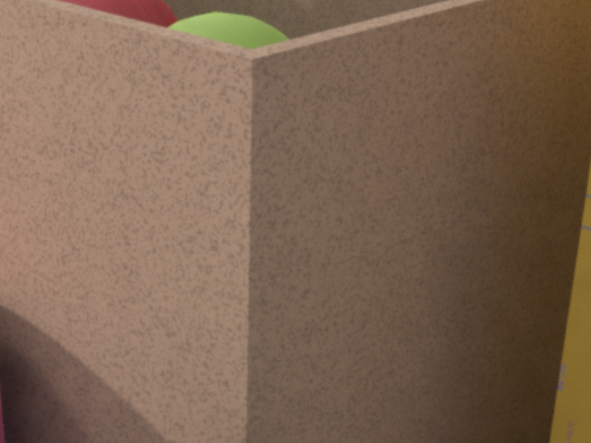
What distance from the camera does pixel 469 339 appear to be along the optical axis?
0.398 metres

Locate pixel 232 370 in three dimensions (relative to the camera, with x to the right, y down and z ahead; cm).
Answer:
(-1.8, 4.1, 30.8)

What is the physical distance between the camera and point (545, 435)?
47.7cm

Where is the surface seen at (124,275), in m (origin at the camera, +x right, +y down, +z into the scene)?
(-0.051, 0.016, 0.330)

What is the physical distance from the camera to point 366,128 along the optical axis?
314mm

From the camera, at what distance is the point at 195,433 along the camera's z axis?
0.328 m

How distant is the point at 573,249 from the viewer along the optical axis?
443mm

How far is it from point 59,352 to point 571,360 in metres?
0.166

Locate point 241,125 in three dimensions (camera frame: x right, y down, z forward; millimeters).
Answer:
(-14, -24, 278)

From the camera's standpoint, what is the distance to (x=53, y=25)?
12.55 inches

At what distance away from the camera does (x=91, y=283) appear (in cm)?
34.2

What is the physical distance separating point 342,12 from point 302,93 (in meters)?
0.347

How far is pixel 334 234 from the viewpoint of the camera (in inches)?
12.47

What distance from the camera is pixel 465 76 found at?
1.134ft
